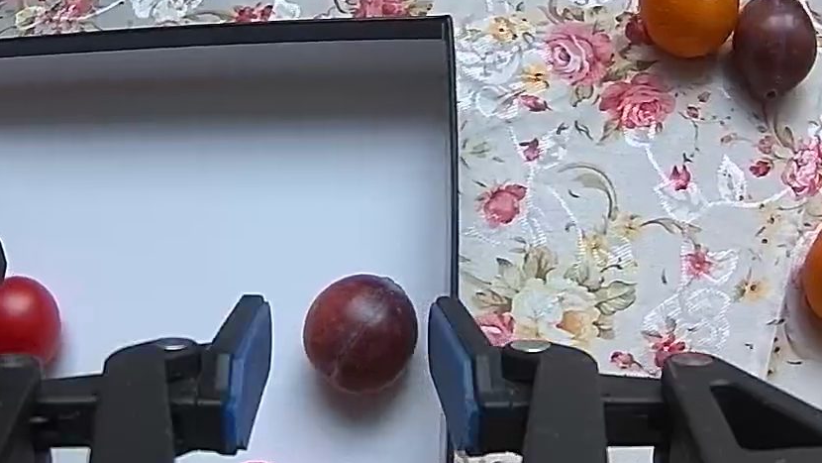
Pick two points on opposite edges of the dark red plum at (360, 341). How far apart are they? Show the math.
Physical size ≈ 3.7 cm
Opposite edges: (360, 274), (360, 394)
Apparent size = 394 - 274 = 120 px
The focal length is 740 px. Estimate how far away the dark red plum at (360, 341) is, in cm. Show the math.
Distance from the camera = focal length · physical size / apparent size = 740 · 3.7 / 120 = 22.8 cm
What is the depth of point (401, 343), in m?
0.216
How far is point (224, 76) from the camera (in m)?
0.275
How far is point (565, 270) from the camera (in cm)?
23.8
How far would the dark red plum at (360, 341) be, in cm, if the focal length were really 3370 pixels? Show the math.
Distance from the camera = focal length · physical size / apparent size = 3370 · 3.7 / 120 = 103.9 cm
